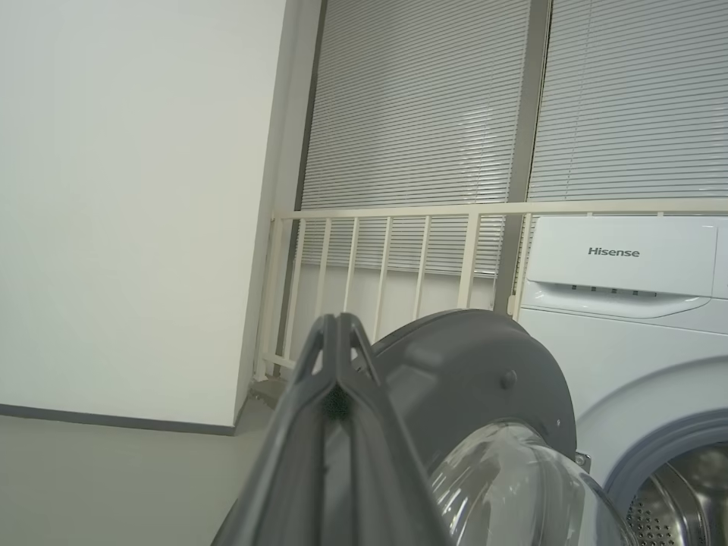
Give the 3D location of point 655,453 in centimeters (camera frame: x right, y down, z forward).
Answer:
(35.1, 21.8, 44.3)

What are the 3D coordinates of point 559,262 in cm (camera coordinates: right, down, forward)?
(27.6, -1.5, 53.9)

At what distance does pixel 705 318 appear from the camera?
17.03 inches

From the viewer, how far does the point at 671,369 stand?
0.445m

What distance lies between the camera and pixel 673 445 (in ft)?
1.426

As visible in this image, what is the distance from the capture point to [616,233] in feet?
1.679

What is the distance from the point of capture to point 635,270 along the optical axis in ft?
1.601

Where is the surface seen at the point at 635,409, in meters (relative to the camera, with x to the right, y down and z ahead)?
(0.335, 0.168, 0.459)

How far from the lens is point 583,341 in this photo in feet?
1.629

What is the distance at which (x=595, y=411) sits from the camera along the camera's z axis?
18.90 inches

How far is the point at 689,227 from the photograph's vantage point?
45.8 centimetres

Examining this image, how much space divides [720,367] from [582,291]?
0.163 metres

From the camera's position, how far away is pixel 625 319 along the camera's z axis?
18.99 inches
